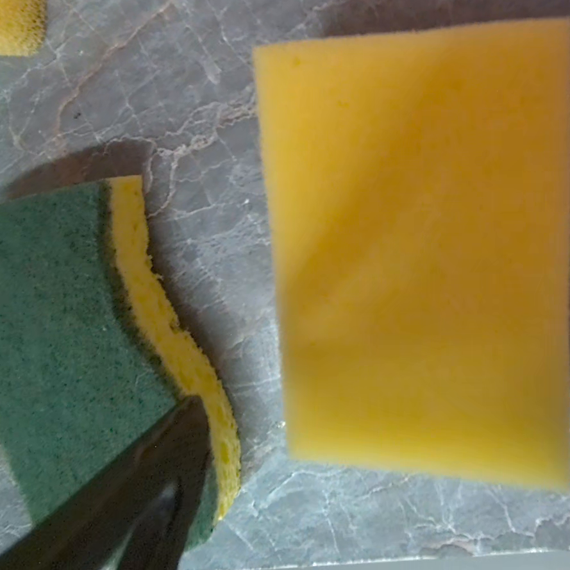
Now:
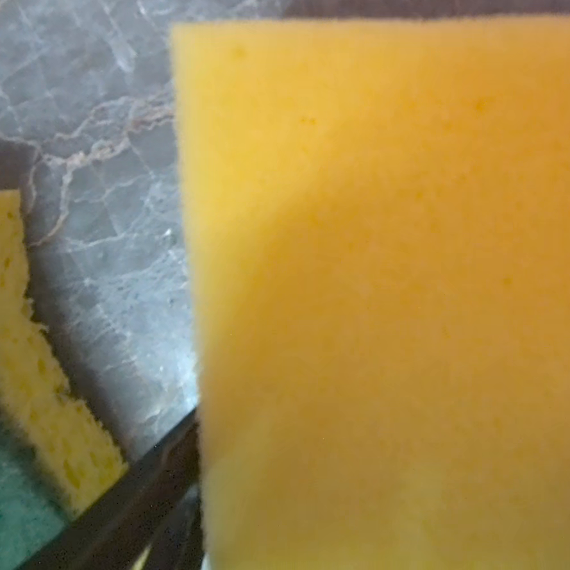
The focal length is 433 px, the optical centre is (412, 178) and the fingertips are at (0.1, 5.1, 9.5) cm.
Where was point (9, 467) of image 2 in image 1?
[146, 367]
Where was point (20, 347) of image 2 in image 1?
[145, 289]
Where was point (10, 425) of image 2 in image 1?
[144, 340]
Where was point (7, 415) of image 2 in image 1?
[141, 333]
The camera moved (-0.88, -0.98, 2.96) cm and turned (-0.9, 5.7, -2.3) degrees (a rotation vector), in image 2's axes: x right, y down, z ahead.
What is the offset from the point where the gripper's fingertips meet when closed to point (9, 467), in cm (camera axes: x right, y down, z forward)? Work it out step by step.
Same point in image 1: (146, 367)
Lens distortion: small
With the camera's turn undone = (146, 367) rotated by (0.9, -5.7, 2.3) degrees = (77, 360)
Parallax in y = 360 − 467 = -107 px
Pixels from centre = 360 − 178 = 182 px
Depth = (focal length × move down − pixels from centre × move ahead) / parallax = (433 × (-0.98) − 182 × 2.96) / (-107) = (-424.34 − 538.72) / (-107) = -963.06 / (-107) = 9.0 cm
Right of the camera ≈ -8.4 cm
Down from the camera ≈ 5.6 cm
Offset = (right, down, depth) − fingertips = (-8.4, 5.6, 9.0) − (0.1, 5.1, 9.5) = (-8.5, 0.5, -0.5) cm
Between the fingers? no
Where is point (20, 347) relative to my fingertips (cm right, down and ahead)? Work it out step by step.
Same point in image 1: (145, 289)
Lens distortion: small
With the camera's turn undone = (145, 289) rotated by (0.9, -5.7, 2.3) degrees = (78, 277)
Parallax in y = 277 − 347 = -70 px
Pixels from centre = 277 − 178 = 99 px
Depth = (focal length × move down − pixels from centre × move ahead) / parallax = (433 × (-0.98) − 99 × 2.96) / (-70) = (-424.34 − 293.04) / (-70) = -717.38 / (-70) = 10.2 cm
Right of the camera ≈ -9.3 cm
Down from the camera ≈ 3.7 cm
Offset = (right, down, depth) − fingertips = (-9.3, 3.7, 10.2) − (0.1, 5.1, 9.5) = (-9.4, -1.4, 0.7) cm
Between the fingers? no
